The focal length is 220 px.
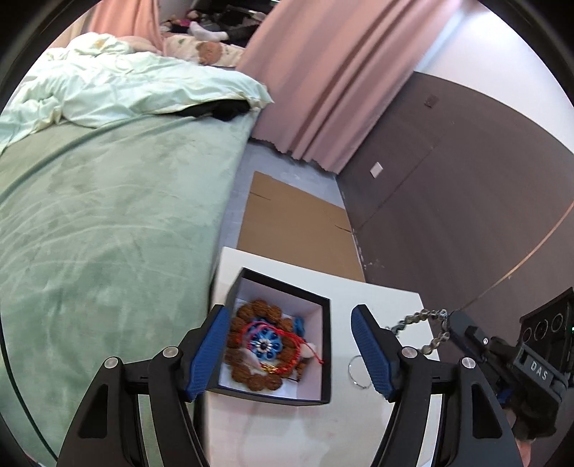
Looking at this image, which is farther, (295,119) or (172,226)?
(295,119)

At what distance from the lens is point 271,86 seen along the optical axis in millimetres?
1163

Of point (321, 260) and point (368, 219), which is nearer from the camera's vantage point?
point (321, 260)

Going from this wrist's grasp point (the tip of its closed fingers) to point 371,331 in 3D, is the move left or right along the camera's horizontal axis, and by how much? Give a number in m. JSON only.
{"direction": "right", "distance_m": 0.037}

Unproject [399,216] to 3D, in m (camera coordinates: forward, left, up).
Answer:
(1.013, -0.563, 0.168)

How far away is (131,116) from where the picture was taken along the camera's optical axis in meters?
0.35

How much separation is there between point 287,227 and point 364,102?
1059mm

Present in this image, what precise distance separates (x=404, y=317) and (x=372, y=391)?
182 millimetres

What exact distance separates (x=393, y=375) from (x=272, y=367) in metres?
0.16

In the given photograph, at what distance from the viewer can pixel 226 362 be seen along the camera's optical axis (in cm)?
18.6

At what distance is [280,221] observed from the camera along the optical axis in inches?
43.14

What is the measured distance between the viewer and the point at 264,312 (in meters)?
0.23

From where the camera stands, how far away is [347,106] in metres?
1.24

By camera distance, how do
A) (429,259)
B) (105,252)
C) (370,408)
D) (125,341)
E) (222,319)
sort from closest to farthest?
(222,319) → (125,341) → (105,252) → (370,408) → (429,259)

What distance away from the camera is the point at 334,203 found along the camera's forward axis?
149.4 cm

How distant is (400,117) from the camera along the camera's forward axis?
114.4 cm

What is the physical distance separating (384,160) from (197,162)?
122.1 centimetres

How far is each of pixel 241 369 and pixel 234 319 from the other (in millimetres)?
52

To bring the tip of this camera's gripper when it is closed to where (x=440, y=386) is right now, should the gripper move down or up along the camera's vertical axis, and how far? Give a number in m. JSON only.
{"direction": "down", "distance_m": 0.018}

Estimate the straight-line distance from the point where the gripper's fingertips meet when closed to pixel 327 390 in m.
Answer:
0.11

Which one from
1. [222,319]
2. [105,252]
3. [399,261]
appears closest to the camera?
[222,319]

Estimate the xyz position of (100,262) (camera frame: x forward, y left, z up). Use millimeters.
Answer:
(180, 210, -14)

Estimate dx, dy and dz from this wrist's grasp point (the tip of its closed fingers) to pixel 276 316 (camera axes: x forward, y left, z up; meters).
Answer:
(0.099, 0.013, -0.037)

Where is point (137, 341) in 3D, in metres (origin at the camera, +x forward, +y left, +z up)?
(0.163, 0.146, -0.088)

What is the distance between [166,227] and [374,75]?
1.56 meters

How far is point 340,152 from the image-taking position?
1.52 meters

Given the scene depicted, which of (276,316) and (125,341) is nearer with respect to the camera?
(125,341)
